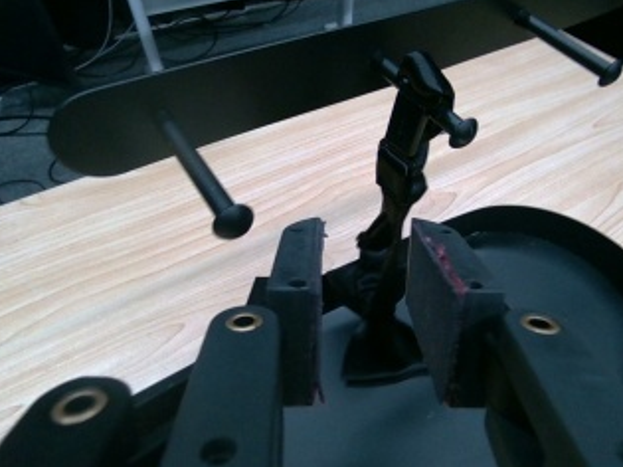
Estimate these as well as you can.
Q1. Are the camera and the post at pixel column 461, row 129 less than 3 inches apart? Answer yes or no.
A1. no

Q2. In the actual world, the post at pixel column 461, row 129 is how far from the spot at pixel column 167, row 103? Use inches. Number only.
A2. 2.9

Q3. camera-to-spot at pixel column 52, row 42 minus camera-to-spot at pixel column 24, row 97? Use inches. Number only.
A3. -11.5

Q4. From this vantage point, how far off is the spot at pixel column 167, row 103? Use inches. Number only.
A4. 4.1

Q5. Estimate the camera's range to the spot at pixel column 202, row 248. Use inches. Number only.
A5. 12.5

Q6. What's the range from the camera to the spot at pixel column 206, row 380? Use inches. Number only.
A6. 2.3

